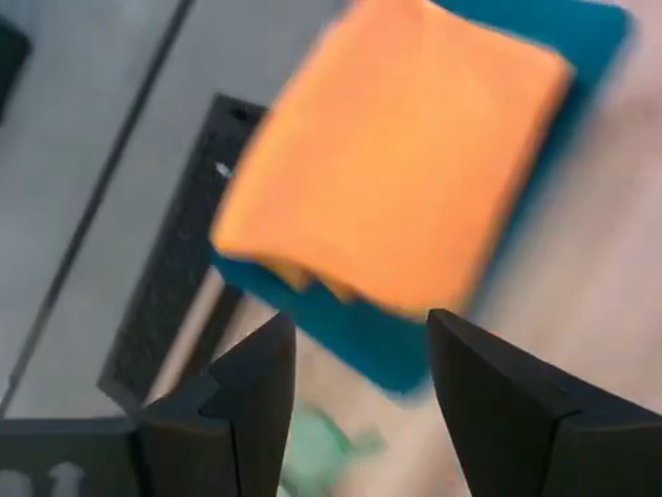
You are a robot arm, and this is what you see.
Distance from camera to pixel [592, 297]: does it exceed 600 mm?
No.
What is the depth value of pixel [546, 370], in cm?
7.3 cm.
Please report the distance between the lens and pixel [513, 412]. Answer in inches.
2.7 in.
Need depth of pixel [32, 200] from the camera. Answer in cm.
193.7 cm.
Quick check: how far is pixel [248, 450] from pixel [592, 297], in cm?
28.3 cm.
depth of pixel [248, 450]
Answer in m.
0.064 m.
